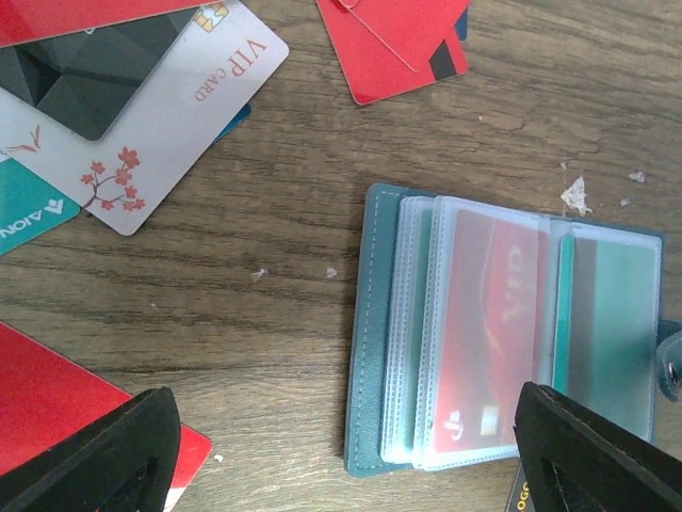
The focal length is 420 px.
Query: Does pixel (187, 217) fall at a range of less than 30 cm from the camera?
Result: Yes.
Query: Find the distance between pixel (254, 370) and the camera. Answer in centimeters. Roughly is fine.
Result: Pixel (254, 370) sits about 14 cm away.
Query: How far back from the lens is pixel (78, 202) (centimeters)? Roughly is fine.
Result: The depth is 12 cm.
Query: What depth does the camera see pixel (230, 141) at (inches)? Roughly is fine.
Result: It's about 6 in away.
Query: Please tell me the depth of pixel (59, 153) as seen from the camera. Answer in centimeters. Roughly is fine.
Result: Approximately 12 cm.
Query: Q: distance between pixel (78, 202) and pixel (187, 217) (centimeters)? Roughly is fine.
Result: Approximately 3 cm.
